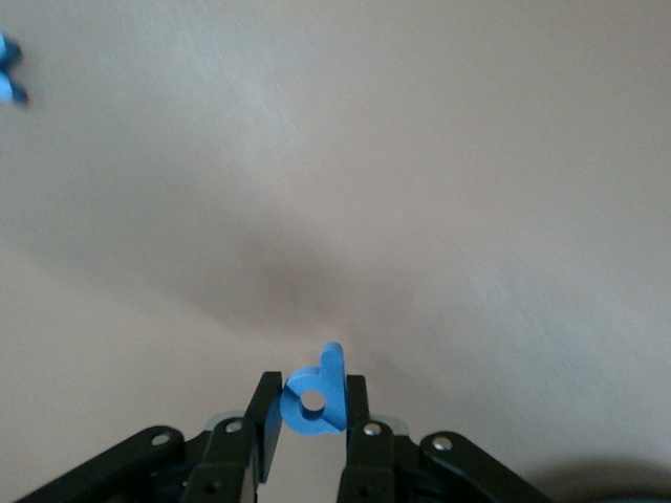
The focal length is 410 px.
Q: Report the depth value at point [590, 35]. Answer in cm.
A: The depth is 18.4 centimetres.
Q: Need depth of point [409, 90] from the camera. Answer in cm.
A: Roughly 18.8 centimetres from the viewpoint.
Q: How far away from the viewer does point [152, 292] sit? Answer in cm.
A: The camera is 20.4 centimetres from point [152, 292].
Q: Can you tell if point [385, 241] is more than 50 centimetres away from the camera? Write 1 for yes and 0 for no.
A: 0
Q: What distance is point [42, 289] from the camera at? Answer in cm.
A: The camera is 20.4 centimetres from point [42, 289].
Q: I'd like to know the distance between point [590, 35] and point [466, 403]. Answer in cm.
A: Just about 18.7 centimetres.
